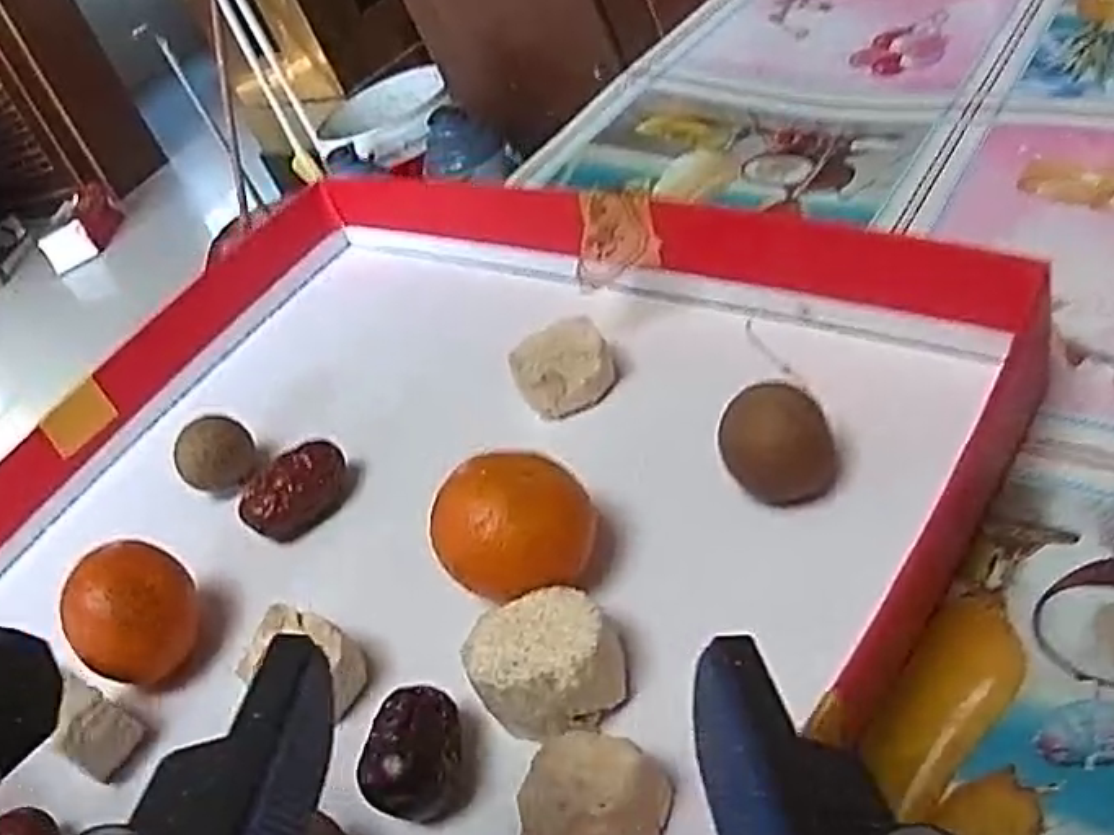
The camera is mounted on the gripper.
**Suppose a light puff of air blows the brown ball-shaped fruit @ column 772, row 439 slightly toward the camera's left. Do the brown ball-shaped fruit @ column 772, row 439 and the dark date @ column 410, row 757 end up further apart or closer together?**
closer together

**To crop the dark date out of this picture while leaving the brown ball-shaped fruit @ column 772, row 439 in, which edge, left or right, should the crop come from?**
left

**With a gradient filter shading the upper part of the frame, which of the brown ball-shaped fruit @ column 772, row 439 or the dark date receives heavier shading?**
the brown ball-shaped fruit

